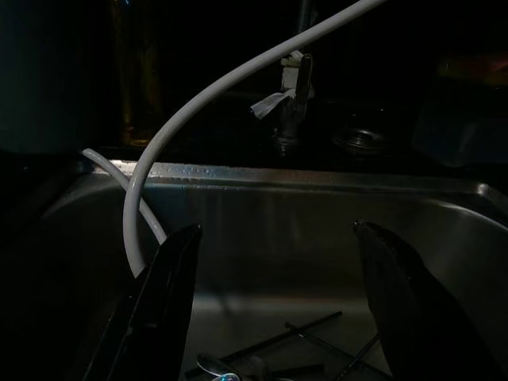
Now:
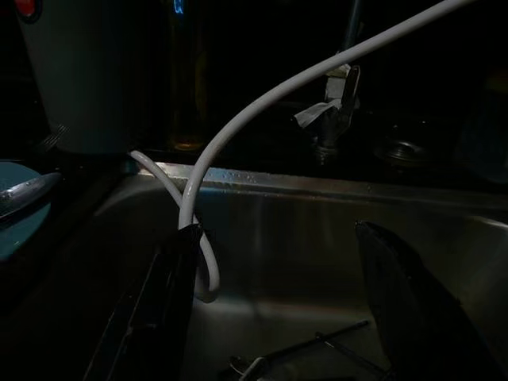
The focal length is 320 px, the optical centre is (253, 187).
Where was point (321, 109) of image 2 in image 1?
[276, 99]
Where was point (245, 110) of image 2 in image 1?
[193, 101]
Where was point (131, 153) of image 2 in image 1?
[83, 151]
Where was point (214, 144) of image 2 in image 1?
[161, 137]
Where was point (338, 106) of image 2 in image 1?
[293, 96]
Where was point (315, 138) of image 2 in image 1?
[275, 129]
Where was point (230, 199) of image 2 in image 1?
[190, 195]
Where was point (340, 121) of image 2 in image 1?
[295, 110]
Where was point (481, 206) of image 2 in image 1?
[437, 189]
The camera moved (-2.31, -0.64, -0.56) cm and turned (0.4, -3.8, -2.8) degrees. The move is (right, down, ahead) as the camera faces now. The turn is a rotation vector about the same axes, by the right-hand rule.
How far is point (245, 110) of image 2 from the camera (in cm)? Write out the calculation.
Same point in image 1: (193, 101)
Lens distortion: small
With the camera's turn undone = (193, 101) rotated by (-0.4, 3.8, 2.8) degrees = (219, 102)
Shift in x = 219 - 245 = -26 px
Pixels from centre = 219 - 253 = -34 px
Depth = (focal length * move right - pixels from centre * move ahead) / shift = (320 * (-2.31) - (-34) * (-0.56)) / (-26) = (-739.2 - 19.04) / (-26) = -758.24 / (-26) = 29.2 cm
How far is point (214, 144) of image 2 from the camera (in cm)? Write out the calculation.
Same point in image 1: (161, 137)
Lens distortion: small
With the camera's turn undone = (161, 137) rotated by (-0.4, 3.8, 2.8) degrees = (186, 136)
Shift in x = 186 - 214 = -28 px
Pixels from centre = 186 - 253 = -67 px
Depth = (focal length * move right - pixels from centre * move ahead) / shift = (320 * (-2.31) - (-67) * (-0.56)) / (-28) = (-739.2 - 37.52) / (-28) = -776.72 / (-28) = 27.7 cm
